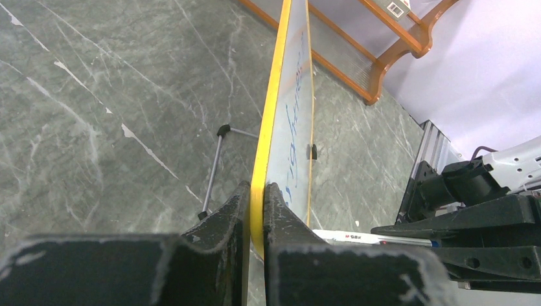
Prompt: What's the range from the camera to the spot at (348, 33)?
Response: Roughly 72.8 cm.

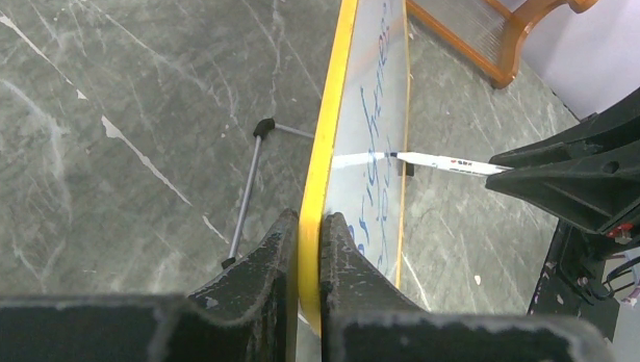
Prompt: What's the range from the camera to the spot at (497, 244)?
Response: Roughly 51.7 cm.

